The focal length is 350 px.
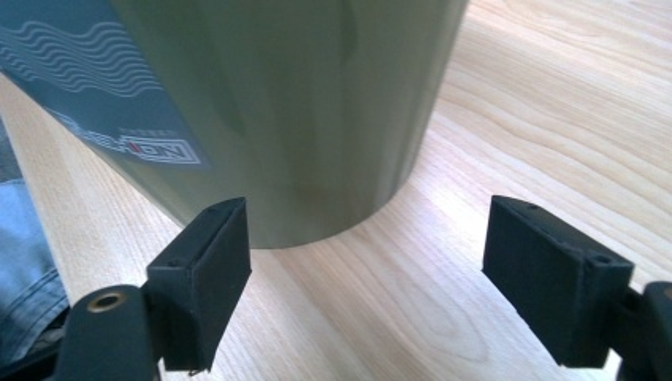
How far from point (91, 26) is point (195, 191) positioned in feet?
0.185

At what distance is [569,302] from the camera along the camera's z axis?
68 mm

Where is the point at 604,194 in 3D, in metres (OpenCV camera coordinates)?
(0.133, 0.002, 0.169)

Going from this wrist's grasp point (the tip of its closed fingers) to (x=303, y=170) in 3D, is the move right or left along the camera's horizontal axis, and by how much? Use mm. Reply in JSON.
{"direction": "left", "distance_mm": 20}

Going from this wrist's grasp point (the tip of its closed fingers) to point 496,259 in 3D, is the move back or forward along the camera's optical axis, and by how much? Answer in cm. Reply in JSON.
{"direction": "back", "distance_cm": 1.9}

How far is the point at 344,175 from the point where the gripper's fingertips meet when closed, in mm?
21

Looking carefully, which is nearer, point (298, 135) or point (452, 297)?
point (298, 135)

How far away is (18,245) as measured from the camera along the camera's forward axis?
23.6 centimetres

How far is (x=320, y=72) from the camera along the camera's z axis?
8.6 centimetres

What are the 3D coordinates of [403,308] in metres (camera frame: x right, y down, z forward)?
(0.028, 0.049, 0.143)

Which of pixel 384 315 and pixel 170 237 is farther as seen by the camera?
pixel 170 237

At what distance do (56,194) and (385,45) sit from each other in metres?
0.200

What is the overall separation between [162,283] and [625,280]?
0.281 ft

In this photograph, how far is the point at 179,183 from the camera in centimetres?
11.6

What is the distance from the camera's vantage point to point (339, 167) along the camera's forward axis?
4.85 inches

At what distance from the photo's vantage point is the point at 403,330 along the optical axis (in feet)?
0.452

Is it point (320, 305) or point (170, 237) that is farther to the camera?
point (170, 237)

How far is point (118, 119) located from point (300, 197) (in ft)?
0.204

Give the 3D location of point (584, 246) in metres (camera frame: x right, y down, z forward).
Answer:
(0.050, 0.011, 0.069)

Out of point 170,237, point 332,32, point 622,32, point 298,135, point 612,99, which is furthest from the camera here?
point 622,32

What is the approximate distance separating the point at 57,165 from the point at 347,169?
0.186 m

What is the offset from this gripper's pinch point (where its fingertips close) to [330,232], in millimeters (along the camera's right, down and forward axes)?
(-11, 13, 48)

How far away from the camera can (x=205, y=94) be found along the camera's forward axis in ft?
0.268

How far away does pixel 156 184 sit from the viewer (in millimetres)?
122

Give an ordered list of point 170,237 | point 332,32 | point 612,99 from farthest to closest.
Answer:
point 612,99, point 170,237, point 332,32

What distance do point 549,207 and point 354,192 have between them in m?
0.099

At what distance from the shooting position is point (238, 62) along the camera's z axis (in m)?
0.076
